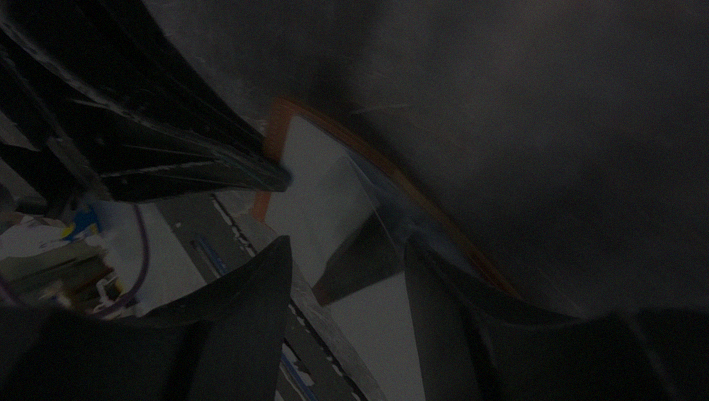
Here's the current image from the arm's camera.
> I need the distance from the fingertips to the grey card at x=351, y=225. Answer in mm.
16 mm
